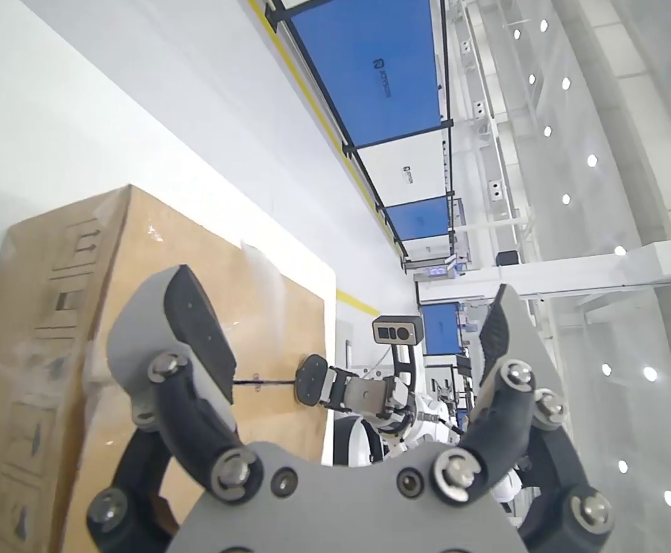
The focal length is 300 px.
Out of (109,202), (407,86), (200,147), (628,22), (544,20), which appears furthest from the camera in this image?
(544,20)

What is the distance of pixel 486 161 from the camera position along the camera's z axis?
5852 millimetres

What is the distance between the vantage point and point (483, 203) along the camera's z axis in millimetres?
5925

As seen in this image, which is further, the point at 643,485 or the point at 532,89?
the point at 532,89

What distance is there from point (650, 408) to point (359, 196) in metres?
5.599

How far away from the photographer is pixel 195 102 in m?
1.337

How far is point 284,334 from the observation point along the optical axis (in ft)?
1.095

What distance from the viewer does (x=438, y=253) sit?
5820 millimetres

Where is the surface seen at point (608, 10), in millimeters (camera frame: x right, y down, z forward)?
(4379, -4299, 4049)

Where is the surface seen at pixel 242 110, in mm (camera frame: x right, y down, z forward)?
(-526, -934, 1661)

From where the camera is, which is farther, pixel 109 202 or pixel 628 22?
pixel 628 22

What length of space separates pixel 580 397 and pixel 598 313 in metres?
1.628

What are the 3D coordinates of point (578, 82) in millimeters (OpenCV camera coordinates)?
(4249, -3403, 4740)

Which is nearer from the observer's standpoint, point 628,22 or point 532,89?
point 628,22

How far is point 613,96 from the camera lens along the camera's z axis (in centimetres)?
415.2

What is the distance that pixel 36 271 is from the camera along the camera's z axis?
19.6 cm

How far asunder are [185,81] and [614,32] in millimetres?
6480

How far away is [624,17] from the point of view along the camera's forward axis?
3819 millimetres

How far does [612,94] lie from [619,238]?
7.544 feet

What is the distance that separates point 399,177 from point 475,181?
2981 mm

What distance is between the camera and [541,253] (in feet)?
19.141

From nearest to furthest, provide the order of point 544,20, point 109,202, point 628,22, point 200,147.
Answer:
point 109,202 → point 200,147 → point 628,22 → point 544,20

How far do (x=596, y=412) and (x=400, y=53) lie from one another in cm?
659.1
